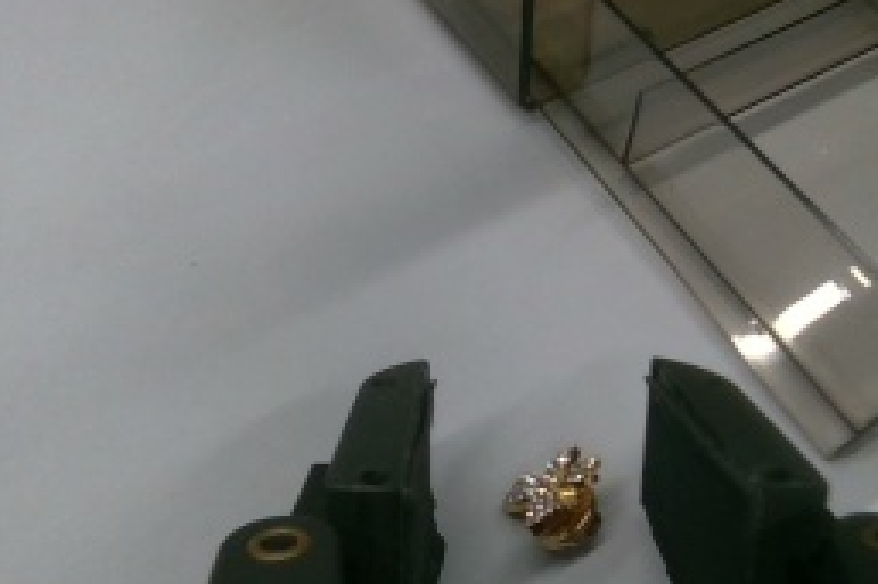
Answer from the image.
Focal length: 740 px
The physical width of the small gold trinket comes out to 1.3 cm.
